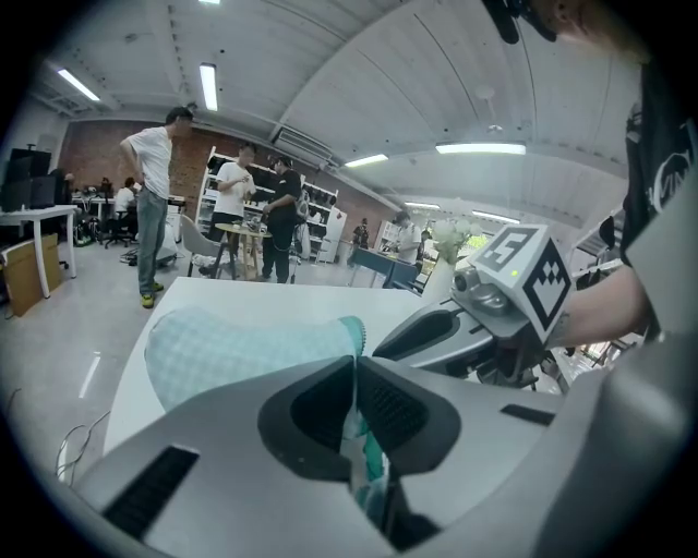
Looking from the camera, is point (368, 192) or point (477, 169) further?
point (368, 192)

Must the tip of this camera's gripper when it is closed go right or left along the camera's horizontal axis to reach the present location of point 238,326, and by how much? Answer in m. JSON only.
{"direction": "left", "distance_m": 0.174}

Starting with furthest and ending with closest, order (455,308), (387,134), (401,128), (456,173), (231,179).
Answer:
1. (456,173)
2. (387,134)
3. (401,128)
4. (231,179)
5. (455,308)

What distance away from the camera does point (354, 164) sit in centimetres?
311.7

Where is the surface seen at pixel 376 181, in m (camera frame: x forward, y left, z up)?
(4.640, -0.749, 2.994)

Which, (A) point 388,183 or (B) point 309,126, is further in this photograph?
(A) point 388,183

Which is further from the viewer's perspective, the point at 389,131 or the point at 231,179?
the point at 389,131

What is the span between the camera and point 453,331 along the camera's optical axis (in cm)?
12.7

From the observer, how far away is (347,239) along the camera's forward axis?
4.82 meters

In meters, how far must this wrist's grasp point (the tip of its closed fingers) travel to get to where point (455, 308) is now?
0.11

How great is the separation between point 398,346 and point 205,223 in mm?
3896

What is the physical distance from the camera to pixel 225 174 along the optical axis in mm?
1389

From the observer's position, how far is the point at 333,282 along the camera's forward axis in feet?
10.49

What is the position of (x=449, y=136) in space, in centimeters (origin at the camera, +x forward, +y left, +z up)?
(181.2, -147.1, 214.3)

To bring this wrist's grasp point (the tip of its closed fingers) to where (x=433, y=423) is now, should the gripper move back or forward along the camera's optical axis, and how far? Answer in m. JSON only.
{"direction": "back", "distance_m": 0.052}

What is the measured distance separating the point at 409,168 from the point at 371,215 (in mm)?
2015

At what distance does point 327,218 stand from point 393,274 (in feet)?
9.17

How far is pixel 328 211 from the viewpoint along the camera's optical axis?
4091 millimetres

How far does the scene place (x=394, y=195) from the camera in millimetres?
4802

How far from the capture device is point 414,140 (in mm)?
2228

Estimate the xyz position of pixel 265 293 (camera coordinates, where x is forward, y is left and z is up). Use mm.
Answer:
(329, 187, -34)

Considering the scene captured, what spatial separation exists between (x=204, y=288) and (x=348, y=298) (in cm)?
33.8

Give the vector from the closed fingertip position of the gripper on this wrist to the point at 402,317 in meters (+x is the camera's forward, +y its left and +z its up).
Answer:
(0.309, -0.126, -0.052)

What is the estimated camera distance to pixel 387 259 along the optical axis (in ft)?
7.07

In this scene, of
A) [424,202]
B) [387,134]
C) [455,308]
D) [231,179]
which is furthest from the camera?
[424,202]

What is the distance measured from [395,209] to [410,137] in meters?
3.02

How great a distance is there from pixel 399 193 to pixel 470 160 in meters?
2.65
